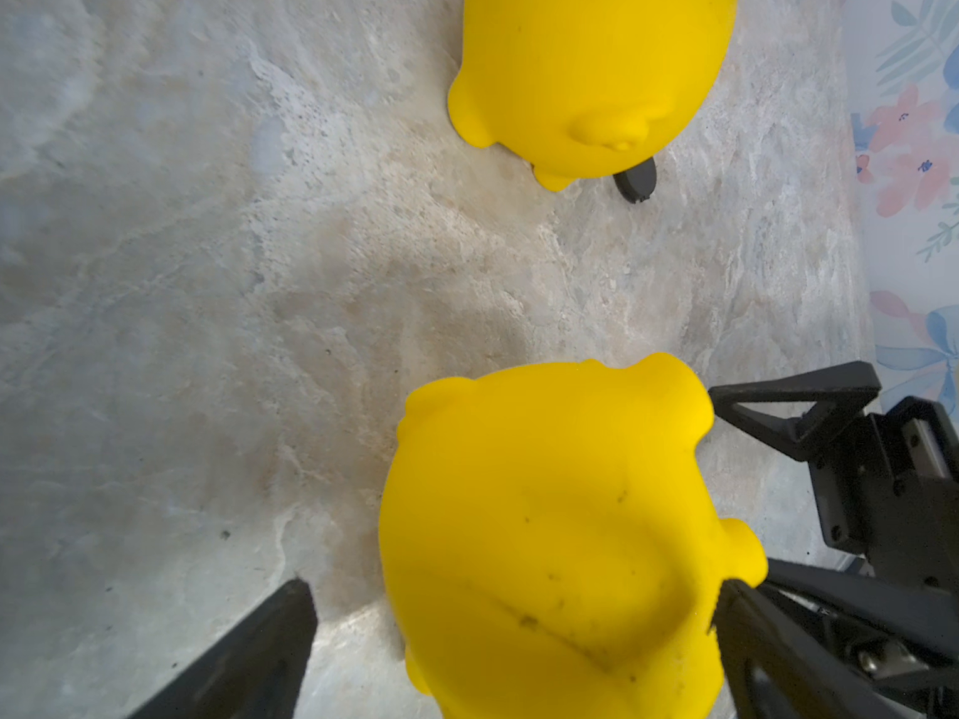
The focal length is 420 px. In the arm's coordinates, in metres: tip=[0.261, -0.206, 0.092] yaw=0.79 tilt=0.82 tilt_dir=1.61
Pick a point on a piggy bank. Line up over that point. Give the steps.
Piggy bank: at (591, 54)
Going straight down, the gripper lands at: (517, 596)
Error right in the picture ≈ 0.033 m
Error up in the picture ≈ 0.141 m
Picture right, in the arm's axes = (cos(yaw), sin(yaw)) = (cos(0.79), sin(0.79)) = (0.704, 0.710)
Picture up, in the arm's axes = (-sin(yaw), cos(yaw)) = (-0.710, 0.704)
Move = error right × picture right + error up × picture up = 0.033 × (0.704, 0.710) + 0.141 × (-0.710, 0.704) = (-0.077, 0.123) m
Target = tip + move = (0.261, -0.206) + (-0.077, 0.123) = (0.184, -0.083) m
Distance to move = √((-0.077)² + 0.123²) = 0.145 m
Lined up already (within 0.02 m)? 0.145 ≥ 0.02, so no
